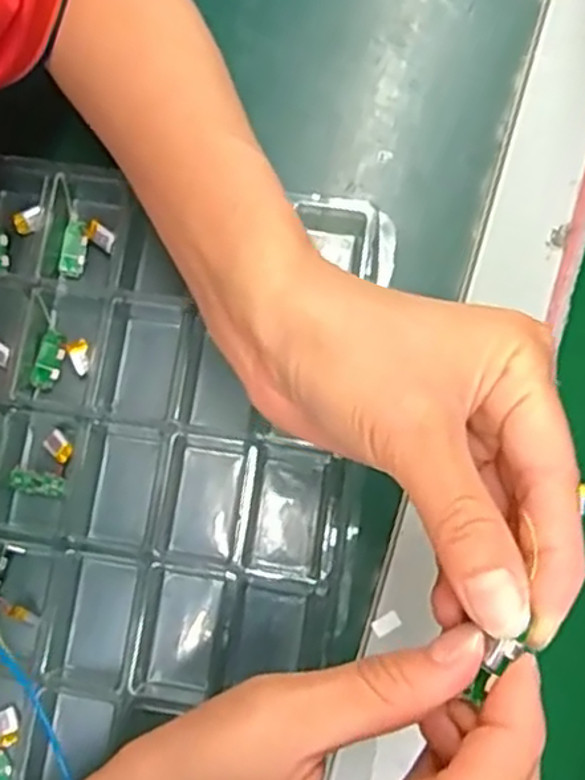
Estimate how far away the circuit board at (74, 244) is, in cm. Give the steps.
Edge pixels: (78, 218), (68, 278)
Actual size ≈ 3.0 cm
Size in pixels = √((78 - 68)² + (278 - 218)²) = 61 px
Focal length ≈ 810 px
Depth = focal length × actual size / size in pixels = 810 × 3.0 / 61 = 39.8 cm
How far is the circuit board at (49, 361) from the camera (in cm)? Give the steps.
Edge pixels: (55, 331), (39, 393)
Actual size ≈ 3.0 cm
Size in pixels = √((55 - 39)² + (393 - 331)²) = 64 px
Depth = focal length × actual size / size in pixels = 810 × 3.0 / 64 = 38.0 cm
